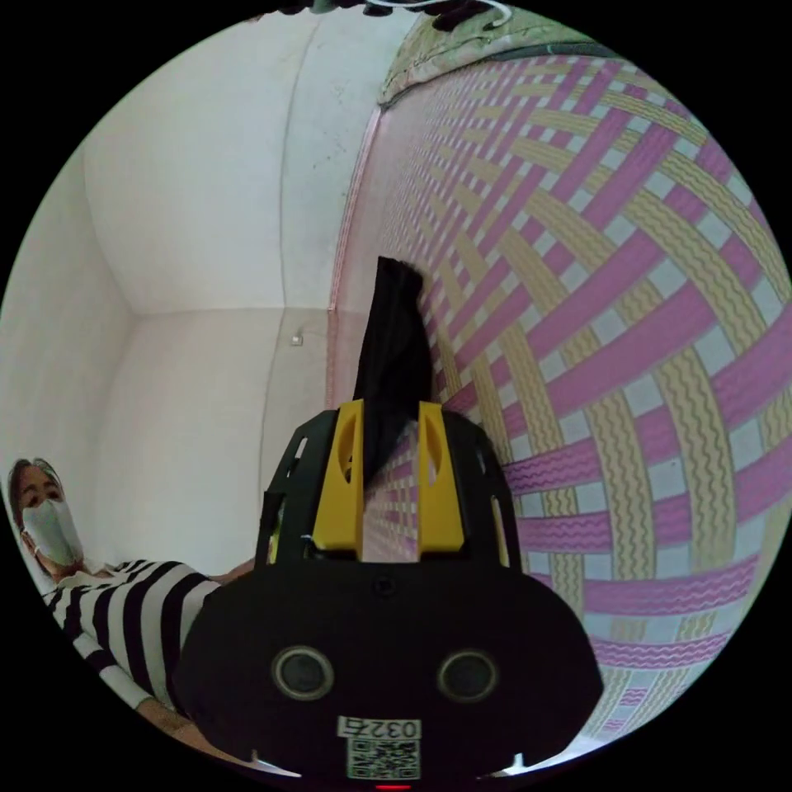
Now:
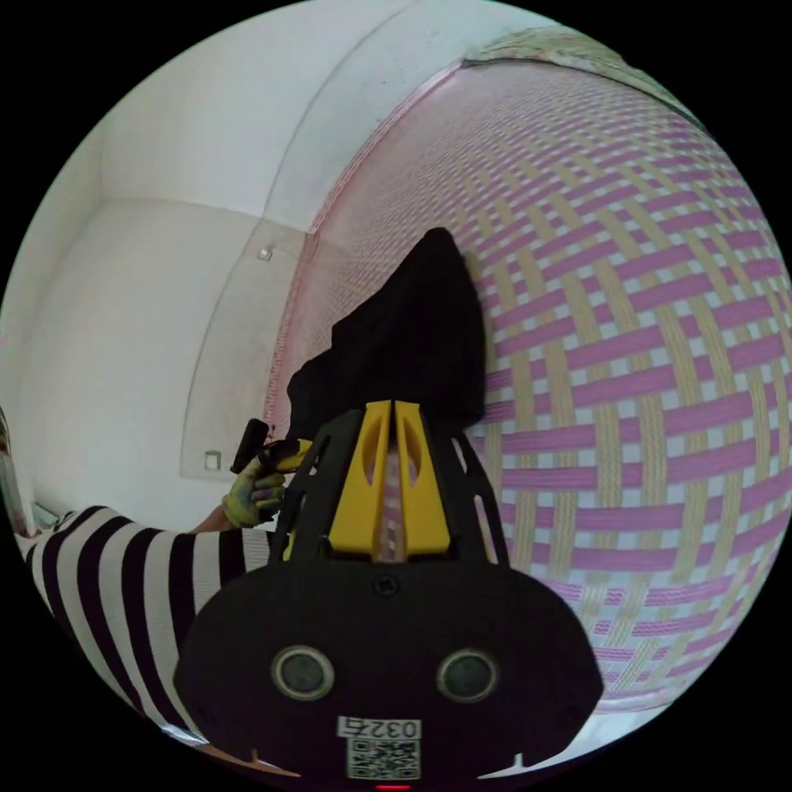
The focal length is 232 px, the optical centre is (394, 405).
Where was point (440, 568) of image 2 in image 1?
on the gripper
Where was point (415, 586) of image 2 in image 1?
on the gripper
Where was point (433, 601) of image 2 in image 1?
on the gripper
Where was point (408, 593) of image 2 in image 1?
on the gripper
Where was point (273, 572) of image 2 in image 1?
on the gripper
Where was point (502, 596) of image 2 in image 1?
on the gripper
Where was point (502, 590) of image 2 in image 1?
on the gripper
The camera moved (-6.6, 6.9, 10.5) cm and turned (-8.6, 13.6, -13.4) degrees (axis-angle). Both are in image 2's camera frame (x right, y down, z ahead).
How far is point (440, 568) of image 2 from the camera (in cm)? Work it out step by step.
In image 1: it moves with the camera, so can't triangulate
Depth ≈ 4.7 cm
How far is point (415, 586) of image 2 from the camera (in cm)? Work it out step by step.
In image 1: it moves with the camera, so can't triangulate
Depth ≈ 4.4 cm
